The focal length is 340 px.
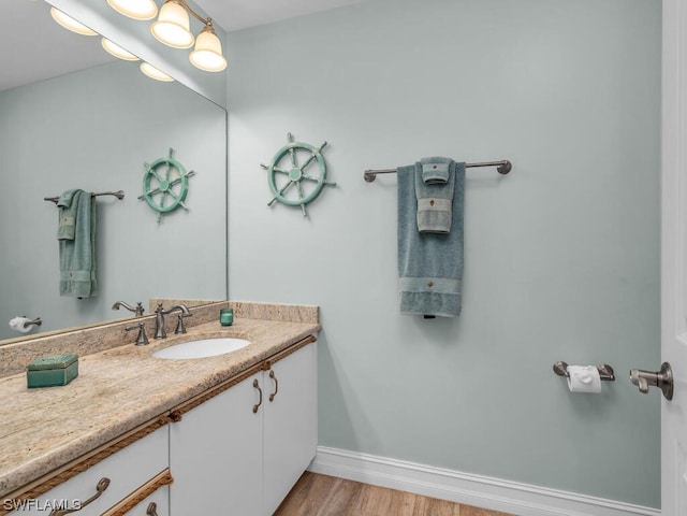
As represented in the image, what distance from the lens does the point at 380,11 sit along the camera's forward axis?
1.76 metres

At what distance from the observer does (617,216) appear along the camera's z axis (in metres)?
1.45

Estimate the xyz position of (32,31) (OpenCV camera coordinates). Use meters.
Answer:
(-1.06, -0.77, 1.18)

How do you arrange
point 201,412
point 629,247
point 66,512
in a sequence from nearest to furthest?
point 66,512 → point 201,412 → point 629,247

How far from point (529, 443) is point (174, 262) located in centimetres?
192

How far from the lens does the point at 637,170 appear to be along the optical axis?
56.1 inches

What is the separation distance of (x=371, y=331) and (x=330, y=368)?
0.32 m

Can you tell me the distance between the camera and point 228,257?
207cm

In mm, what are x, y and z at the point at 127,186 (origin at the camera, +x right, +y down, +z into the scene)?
(-940, -310, 1496)

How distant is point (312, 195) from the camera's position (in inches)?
72.7

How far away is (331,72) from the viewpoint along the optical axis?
1.85 metres

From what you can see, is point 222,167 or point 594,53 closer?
point 594,53

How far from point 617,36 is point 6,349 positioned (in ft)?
8.32

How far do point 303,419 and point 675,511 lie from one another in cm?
137

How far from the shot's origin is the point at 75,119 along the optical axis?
1289 mm

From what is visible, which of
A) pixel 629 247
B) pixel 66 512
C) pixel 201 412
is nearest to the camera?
pixel 66 512

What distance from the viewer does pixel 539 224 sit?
154cm

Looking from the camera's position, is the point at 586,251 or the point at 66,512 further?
the point at 586,251

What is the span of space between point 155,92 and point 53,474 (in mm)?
1585

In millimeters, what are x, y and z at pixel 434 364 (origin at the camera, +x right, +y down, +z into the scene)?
(447, 526, 1697)

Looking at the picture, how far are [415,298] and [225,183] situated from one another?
130 cm

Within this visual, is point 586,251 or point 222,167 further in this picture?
point 222,167

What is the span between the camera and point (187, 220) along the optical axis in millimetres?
1864
